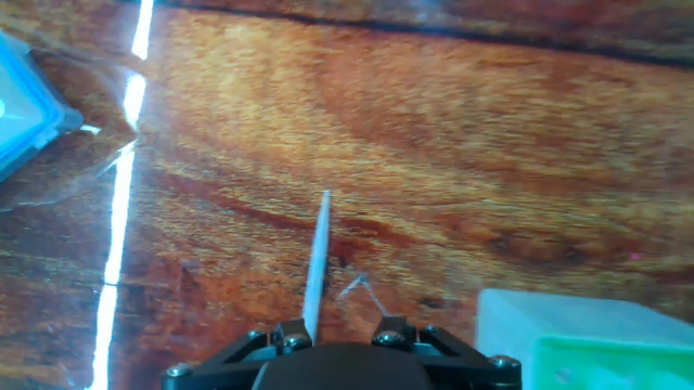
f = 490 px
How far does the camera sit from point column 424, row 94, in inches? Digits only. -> 13.7
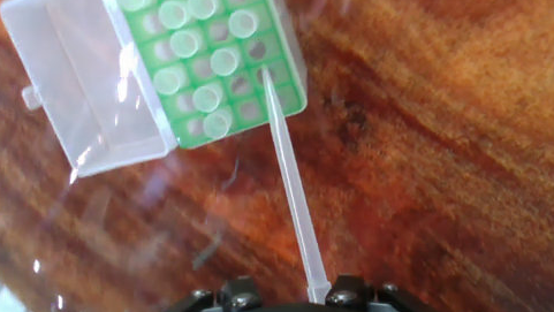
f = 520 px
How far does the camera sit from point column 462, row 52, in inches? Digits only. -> 17.1
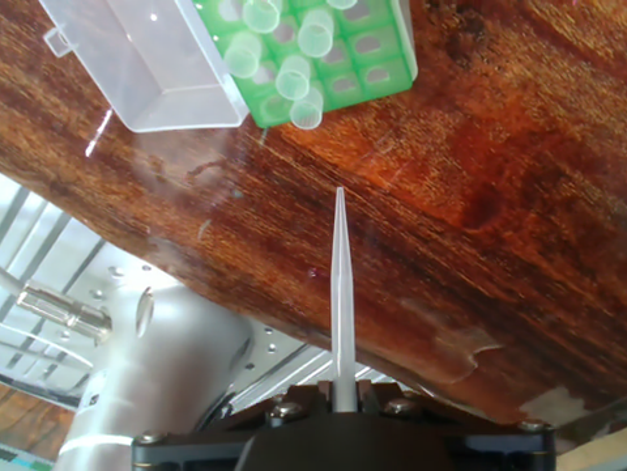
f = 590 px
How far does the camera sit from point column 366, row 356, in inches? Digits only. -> 26.3
